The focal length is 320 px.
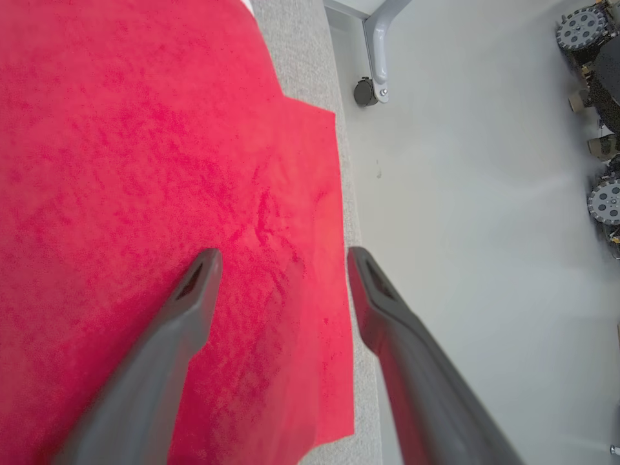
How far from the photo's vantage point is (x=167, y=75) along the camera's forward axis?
10.7 centimetres

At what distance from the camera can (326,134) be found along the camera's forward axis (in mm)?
177

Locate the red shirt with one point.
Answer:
[82, 194]

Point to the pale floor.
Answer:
[471,225]

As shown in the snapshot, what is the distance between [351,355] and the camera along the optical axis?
0.166m

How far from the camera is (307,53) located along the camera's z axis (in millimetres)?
193

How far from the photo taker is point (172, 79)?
0.355 feet

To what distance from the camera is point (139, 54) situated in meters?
0.102

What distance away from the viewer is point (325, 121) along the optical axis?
17.7cm
